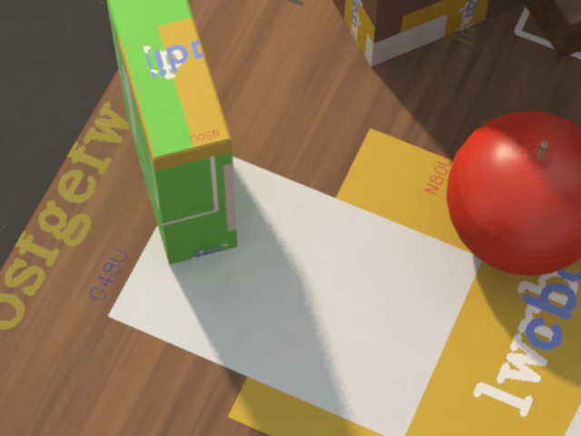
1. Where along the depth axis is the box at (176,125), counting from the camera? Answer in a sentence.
Along the camera's viewing axis, the box at (176,125) is 0.558 metres out.
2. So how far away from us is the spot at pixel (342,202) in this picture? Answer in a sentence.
The spot at pixel (342,202) appears at a camera distance of 0.645 metres.
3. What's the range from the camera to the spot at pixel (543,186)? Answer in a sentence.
The distance from the camera to the spot at pixel (543,186) is 0.584 metres.
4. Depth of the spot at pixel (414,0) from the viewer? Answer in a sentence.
From where the picture was taken, the spot at pixel (414,0) is about 0.640 metres away.
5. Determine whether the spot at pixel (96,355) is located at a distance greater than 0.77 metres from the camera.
no
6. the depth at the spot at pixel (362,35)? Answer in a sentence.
The estimated depth of the spot at pixel (362,35) from the camera is 0.665 metres.
